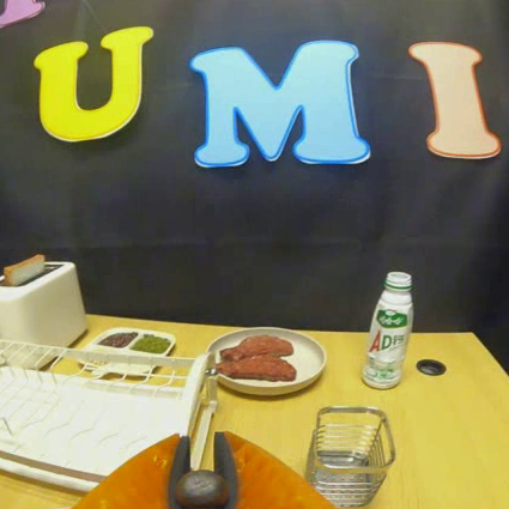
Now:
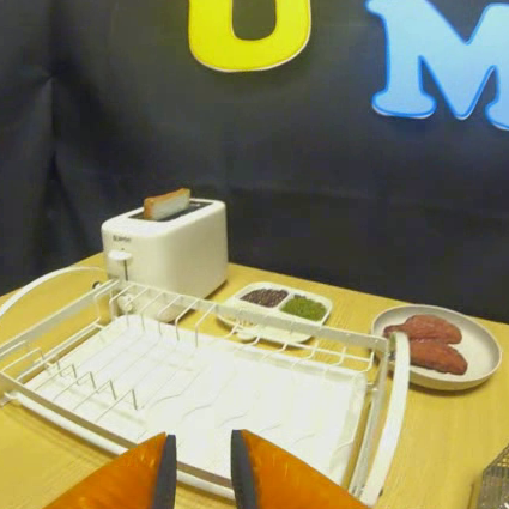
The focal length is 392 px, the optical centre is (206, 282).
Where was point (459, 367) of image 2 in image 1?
[287, 374]
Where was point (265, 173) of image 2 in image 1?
[109, 231]
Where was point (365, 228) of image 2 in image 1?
[198, 268]
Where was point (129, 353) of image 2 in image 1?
[3, 395]
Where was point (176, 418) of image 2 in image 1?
[40, 437]
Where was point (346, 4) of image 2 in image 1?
[174, 64]
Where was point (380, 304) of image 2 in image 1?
[217, 332]
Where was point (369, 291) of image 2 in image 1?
[209, 322]
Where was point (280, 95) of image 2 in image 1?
[119, 158]
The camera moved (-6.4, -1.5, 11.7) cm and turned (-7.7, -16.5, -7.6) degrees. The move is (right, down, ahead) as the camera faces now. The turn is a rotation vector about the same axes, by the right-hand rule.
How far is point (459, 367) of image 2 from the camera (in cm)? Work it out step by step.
Same point in image 1: (287, 374)
Lens distortion: too large to triangulate
Depth by eye ≈ 44.5 cm
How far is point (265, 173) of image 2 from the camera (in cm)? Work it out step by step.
Same point in image 1: (109, 231)
Lens distortion: too large to triangulate
Depth by eye ≈ 75.5 cm
